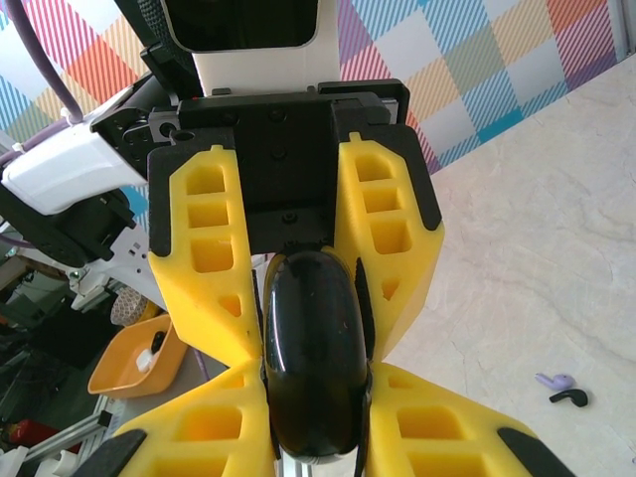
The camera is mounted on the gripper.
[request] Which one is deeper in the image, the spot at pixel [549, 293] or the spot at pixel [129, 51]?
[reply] spot at pixel [129, 51]
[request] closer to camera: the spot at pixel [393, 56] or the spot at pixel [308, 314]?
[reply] spot at pixel [308, 314]
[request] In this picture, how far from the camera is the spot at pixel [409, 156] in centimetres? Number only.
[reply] 11.7
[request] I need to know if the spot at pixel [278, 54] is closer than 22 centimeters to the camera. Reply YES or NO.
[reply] YES
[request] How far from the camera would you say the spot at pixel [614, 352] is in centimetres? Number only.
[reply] 38.8
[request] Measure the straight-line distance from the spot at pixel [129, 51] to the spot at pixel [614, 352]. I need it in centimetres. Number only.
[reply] 76.3
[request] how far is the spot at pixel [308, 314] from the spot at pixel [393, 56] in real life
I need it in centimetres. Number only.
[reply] 68.4
